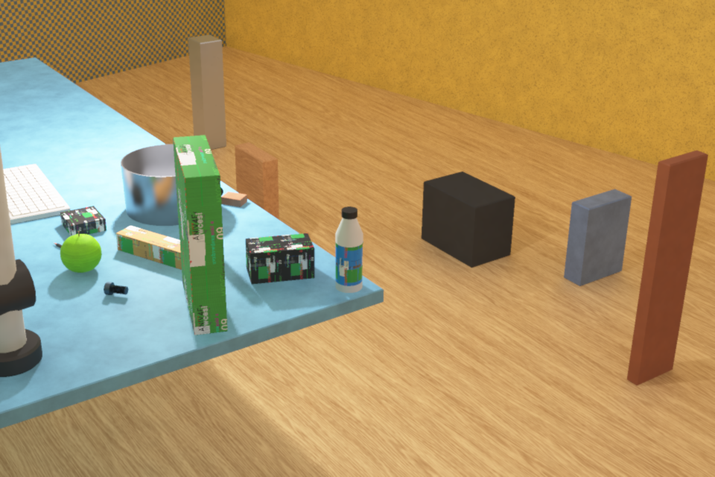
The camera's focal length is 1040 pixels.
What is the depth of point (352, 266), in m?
1.964
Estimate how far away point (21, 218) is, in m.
2.255
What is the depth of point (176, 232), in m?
2.225
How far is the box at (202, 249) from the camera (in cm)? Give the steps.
Physical size ~ 35.4 cm
Opposite edges: (195, 135), (208, 333)
Size in pixels = sqrt((208 - 195)**2 + (333 - 135)**2) = 198 px
Depth = focal length * physical size / size in pixels = 1040 * 35.4 / 198 = 185.9 cm
